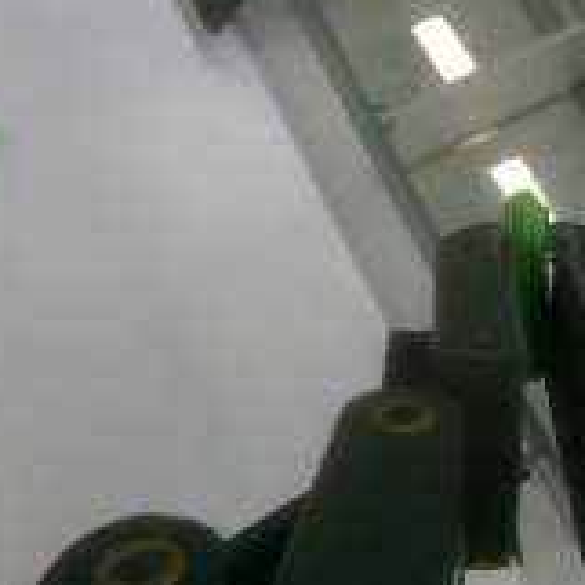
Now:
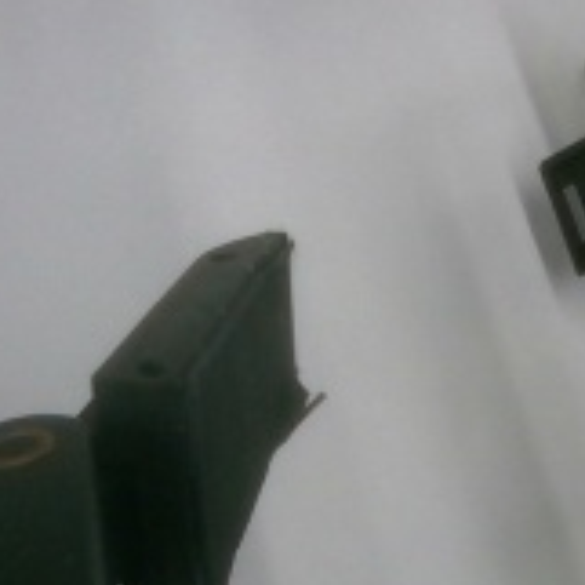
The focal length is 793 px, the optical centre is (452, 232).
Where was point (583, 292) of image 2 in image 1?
[227, 54]
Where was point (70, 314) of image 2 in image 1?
out of view
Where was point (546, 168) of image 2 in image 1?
out of view
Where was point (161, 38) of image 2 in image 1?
out of view
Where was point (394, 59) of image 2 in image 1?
out of view
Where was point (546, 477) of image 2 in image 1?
[210, 225]
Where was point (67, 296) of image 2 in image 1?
out of view
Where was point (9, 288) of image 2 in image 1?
out of view
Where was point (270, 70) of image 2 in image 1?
out of view
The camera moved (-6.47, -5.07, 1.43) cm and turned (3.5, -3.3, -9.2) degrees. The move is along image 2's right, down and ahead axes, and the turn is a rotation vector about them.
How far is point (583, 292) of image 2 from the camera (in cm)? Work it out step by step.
In image 1: (227, 54)
Lens distortion: small
With the camera's turn undone = (227, 54) rotated by (-3.5, 3.3, 9.2) degrees = (304, 77)
Disparity in x = 304 - 583 = -279 px
Pixels from centre = 304 - 452 = -148 px
Depth = (focal length · move right - pixels from centre · move ahead) / disparity = (793 · (-6.47) - (-148) · 1.43) / (-279) = (-5130.71 - (-211.64)) / (-279) = -4919.07 / (-279) = 17.6 cm
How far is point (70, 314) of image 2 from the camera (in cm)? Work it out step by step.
In image 1: out of view, so can't triangulate
Depth by eye ≈ 17.0 cm
